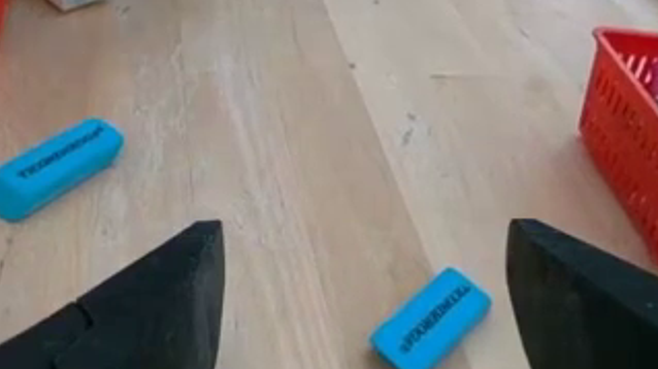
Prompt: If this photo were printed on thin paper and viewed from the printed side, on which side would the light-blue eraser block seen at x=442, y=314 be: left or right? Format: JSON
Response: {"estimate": "right"}

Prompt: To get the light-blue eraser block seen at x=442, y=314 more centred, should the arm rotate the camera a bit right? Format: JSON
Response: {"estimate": "yes"}

